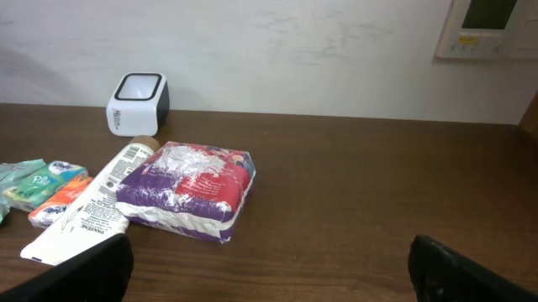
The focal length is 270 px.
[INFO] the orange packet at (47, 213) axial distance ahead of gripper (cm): 17.0
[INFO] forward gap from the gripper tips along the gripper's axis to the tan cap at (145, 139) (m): 0.300
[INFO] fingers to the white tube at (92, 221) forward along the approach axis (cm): 14.8
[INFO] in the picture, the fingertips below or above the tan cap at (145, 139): below
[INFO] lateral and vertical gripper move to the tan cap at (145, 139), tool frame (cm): 18.2 to the left; 8.2 down
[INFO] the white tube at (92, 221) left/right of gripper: left
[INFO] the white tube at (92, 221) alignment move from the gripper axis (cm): 17.8 to the left; 11.1 down
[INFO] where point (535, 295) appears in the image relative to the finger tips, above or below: below
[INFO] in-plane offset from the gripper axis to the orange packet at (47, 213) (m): 0.245 to the left; 0.118 down
